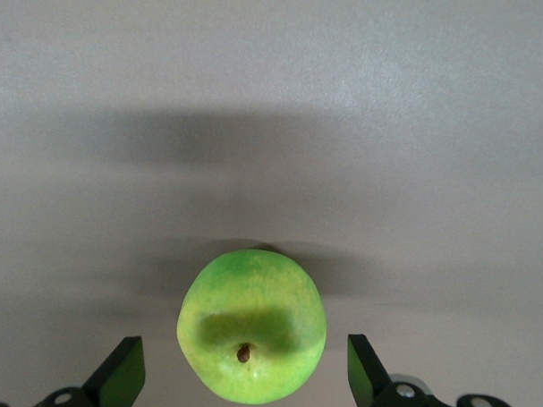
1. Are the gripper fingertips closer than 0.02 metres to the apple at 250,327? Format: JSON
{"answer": true}
